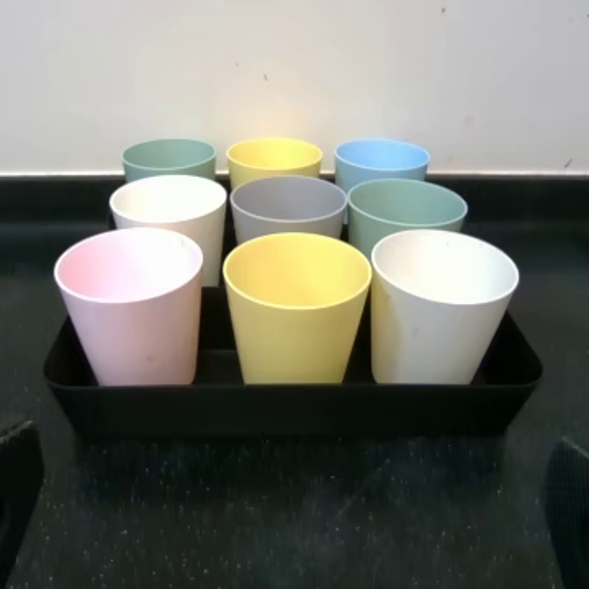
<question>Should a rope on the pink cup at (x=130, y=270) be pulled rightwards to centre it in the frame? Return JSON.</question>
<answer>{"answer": "yes"}</answer>
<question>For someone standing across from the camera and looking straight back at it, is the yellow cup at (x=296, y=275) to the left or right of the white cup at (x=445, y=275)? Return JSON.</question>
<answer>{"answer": "right"}</answer>
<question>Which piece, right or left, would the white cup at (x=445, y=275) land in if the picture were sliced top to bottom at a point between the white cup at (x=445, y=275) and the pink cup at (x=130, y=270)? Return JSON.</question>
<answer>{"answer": "right"}</answer>
